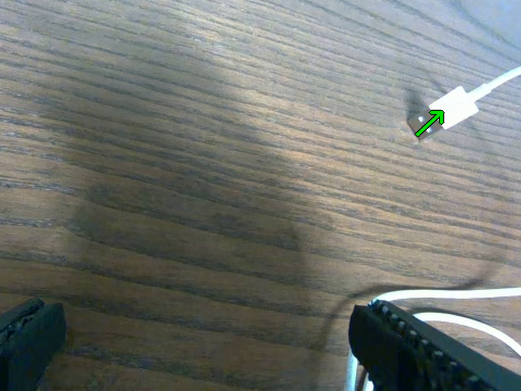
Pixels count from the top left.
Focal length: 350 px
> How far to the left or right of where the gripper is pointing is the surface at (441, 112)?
11.1 centimetres right
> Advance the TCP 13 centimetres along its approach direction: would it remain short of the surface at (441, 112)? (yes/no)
no
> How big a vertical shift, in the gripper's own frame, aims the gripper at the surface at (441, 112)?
3.5 centimetres up
